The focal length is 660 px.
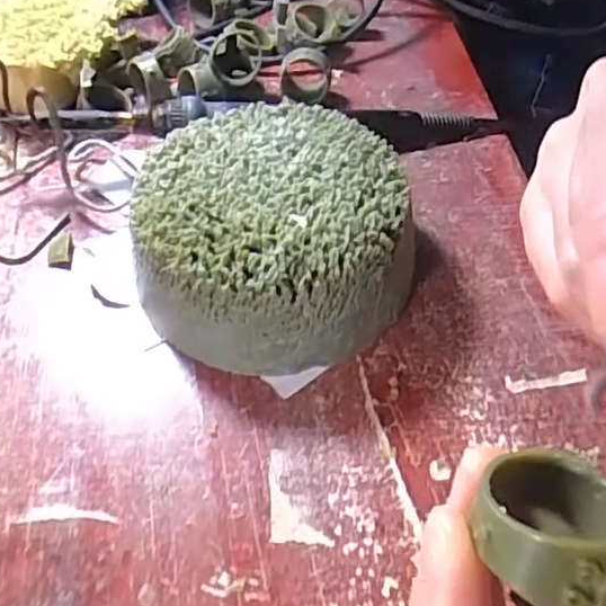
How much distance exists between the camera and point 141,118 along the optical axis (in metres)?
0.284

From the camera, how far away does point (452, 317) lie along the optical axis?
256 millimetres

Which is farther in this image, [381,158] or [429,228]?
[429,228]

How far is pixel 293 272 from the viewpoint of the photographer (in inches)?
8.47

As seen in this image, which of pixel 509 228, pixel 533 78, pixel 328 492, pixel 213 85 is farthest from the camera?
pixel 533 78

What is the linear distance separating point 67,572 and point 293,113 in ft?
0.598

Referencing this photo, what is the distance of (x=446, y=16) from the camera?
15.39 inches

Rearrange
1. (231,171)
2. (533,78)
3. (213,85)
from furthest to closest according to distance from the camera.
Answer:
(533,78)
(213,85)
(231,171)

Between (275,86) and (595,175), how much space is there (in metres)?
0.260

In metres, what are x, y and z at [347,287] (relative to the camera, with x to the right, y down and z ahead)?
(0.015, -0.006, 0.221)

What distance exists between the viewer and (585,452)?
22.4 cm

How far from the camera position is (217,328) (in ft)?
0.744

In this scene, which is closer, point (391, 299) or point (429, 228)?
point (391, 299)

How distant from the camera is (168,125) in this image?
28.6cm

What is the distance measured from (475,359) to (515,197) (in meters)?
0.091

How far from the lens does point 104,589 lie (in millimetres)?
197

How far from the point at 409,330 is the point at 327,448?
0.185 feet

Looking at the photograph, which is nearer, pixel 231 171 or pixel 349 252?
pixel 349 252

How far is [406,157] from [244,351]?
0.136m

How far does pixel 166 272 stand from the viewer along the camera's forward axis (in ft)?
0.730

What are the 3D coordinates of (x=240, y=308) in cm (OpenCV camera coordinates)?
(-2.1, 0.1, 21.8)

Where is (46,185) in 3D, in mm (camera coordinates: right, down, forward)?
(-120, -56, 302)

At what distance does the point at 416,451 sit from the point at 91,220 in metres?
0.167
